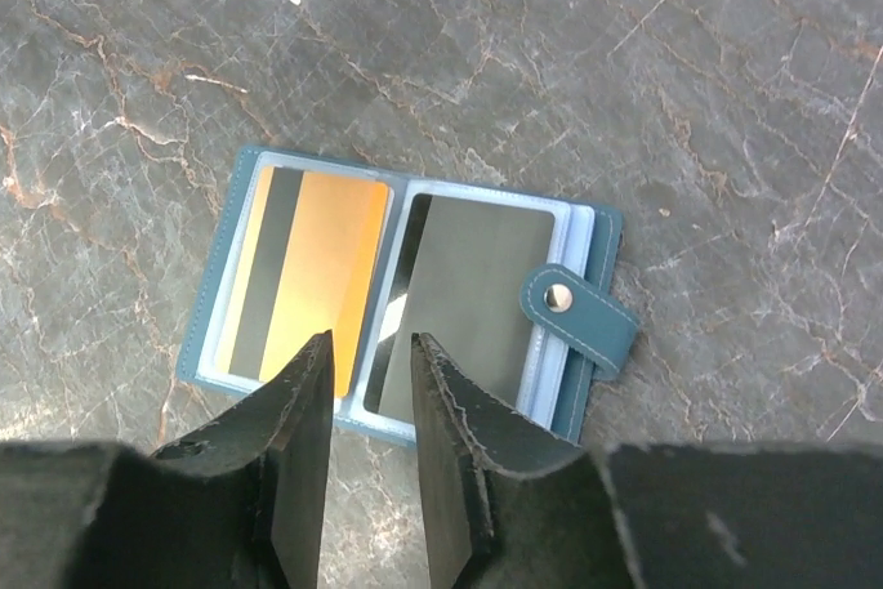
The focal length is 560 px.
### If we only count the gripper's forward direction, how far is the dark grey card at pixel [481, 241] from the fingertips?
around 6.0 cm

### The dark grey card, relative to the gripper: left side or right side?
right

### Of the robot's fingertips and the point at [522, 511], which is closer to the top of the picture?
the robot's fingertips

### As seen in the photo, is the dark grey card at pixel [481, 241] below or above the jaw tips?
above

